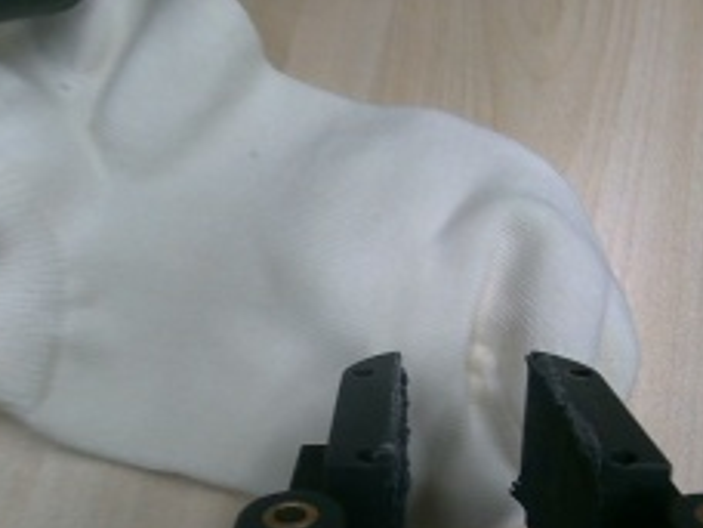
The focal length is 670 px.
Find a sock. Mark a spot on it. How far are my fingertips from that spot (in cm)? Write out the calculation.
Where the fingertips would meet: at (464, 409), depth ≈ 11.4 cm
Sock: at (217, 273), depth ≈ 13.0 cm
Forward = object depth − fingertip depth = 13.0 − 11.4 = 1.6 cm
Right of the fingertips ≈ -4.6 cm
Down from the fingertips ≈ -2.5 cm
Straight-line distance = √(forward² + right² + down²) = √(1.6² + (-4.6)² + (-2.5)²) = 5.5 cm
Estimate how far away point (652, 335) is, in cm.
13.9
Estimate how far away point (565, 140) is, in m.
0.15
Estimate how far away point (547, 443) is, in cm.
8.8
